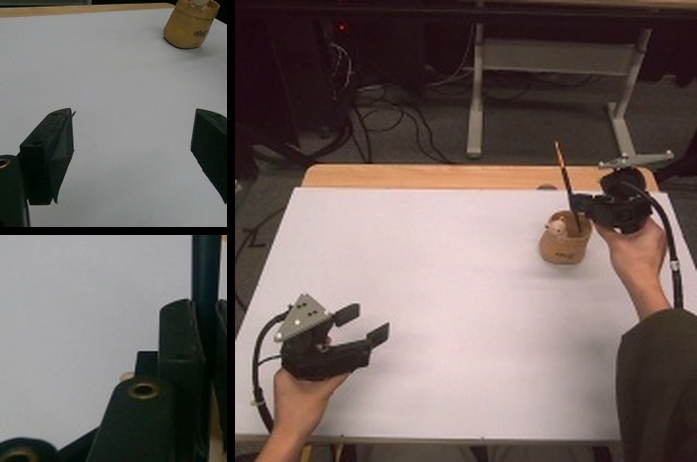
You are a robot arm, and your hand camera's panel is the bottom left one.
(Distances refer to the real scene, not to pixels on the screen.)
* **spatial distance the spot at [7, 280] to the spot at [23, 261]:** 0.023 m
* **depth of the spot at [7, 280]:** 0.338 m
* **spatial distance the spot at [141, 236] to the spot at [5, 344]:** 0.149 m
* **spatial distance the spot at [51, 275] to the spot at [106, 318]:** 0.071 m
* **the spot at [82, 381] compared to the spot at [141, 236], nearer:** the spot at [82, 381]
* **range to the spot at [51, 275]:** 0.332 m
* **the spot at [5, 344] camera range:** 0.303 m
